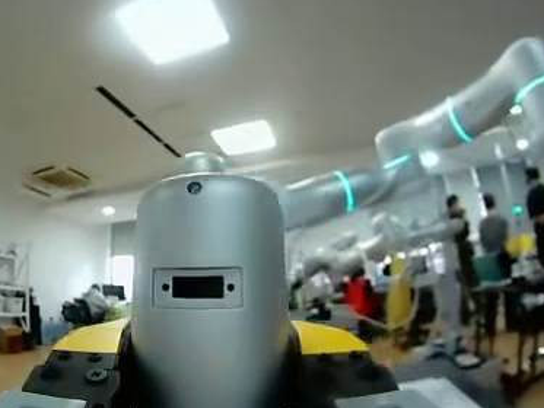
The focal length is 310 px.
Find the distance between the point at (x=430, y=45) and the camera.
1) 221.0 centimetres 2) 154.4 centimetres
1

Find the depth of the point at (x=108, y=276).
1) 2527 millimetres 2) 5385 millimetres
2

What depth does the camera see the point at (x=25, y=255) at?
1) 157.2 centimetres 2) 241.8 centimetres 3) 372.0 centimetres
3

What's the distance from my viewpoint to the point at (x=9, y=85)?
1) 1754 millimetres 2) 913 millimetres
1

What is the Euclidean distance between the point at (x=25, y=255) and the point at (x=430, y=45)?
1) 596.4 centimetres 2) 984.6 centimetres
1

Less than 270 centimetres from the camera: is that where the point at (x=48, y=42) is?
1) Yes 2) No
1

